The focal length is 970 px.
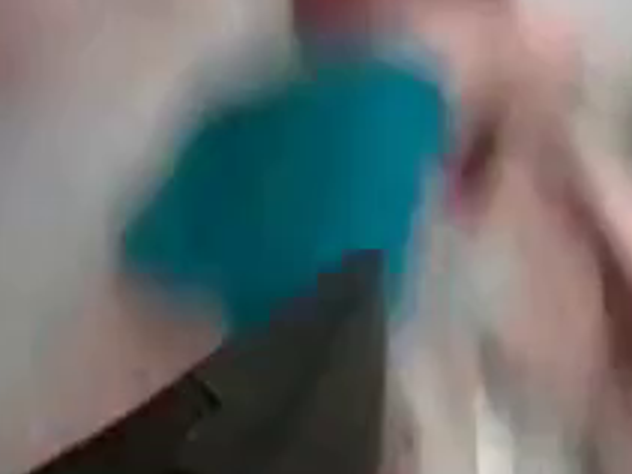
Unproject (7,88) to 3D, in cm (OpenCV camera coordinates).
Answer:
(-9.6, -4.8, 32.0)

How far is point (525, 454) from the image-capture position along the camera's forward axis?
0.946 ft

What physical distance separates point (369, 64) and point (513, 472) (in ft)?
0.411

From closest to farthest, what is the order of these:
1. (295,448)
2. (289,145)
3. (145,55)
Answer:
(295,448), (289,145), (145,55)

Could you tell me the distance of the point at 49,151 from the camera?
0.313 m

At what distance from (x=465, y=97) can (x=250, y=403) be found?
9.21 inches

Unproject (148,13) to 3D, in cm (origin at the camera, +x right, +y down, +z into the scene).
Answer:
(-5.6, -7.7, 33.6)

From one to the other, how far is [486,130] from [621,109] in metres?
0.078

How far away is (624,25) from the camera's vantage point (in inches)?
14.02

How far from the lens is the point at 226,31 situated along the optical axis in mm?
337

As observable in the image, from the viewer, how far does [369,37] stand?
0.319 meters

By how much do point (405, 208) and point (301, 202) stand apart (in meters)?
0.027

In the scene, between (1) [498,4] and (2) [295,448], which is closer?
(2) [295,448]

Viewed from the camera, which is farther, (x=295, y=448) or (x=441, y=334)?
(x=441, y=334)

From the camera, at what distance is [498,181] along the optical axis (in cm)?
28.7

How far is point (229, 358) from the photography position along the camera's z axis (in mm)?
79

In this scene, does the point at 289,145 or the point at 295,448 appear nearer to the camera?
the point at 295,448

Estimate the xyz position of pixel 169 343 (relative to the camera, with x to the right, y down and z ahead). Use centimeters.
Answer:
(-3.7, 2.7, 26.3)

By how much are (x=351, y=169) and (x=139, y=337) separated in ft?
0.229

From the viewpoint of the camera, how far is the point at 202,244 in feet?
0.871

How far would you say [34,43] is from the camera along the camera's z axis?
1.056ft

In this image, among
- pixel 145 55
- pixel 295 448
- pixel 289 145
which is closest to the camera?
pixel 295 448

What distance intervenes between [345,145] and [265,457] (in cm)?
19.1
